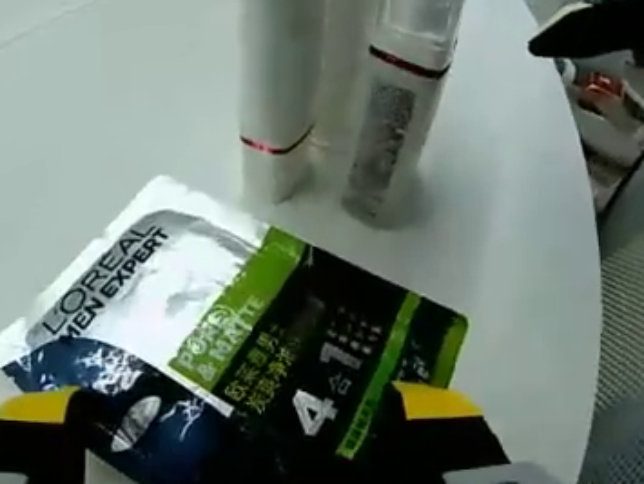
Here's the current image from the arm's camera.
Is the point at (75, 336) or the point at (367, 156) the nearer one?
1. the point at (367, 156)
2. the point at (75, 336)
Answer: 2
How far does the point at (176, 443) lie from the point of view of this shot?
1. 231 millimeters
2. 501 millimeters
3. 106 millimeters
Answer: 3
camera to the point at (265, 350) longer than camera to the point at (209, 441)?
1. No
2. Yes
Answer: 2
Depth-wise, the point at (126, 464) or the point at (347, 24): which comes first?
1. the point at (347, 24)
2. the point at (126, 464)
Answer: 2
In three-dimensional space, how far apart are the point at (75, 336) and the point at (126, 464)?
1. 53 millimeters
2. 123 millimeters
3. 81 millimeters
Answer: 1
